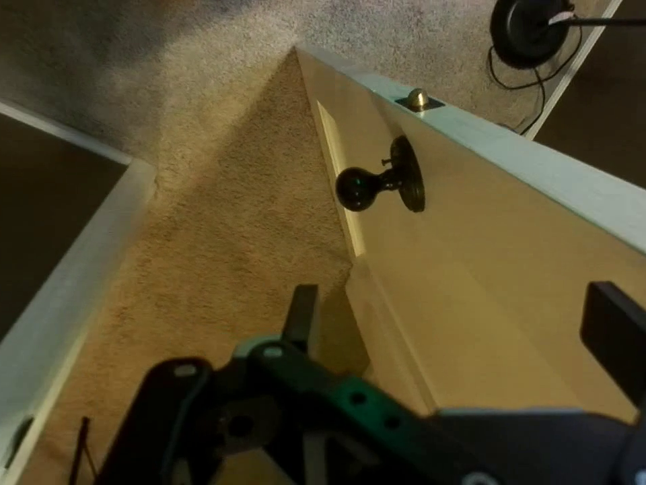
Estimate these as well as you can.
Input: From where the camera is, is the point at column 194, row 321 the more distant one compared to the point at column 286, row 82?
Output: Yes
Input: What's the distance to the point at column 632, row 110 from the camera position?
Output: Approximately 1.1m
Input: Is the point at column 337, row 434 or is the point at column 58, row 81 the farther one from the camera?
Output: The point at column 58, row 81
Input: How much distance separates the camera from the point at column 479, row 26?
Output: Approximately 1.3m
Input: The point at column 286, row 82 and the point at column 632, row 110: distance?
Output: Approximately 0.8m
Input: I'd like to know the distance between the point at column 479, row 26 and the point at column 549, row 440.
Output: Approximately 1.4m
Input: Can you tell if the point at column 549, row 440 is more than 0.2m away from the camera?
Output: No
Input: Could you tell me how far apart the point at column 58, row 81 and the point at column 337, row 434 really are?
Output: Approximately 1.3m
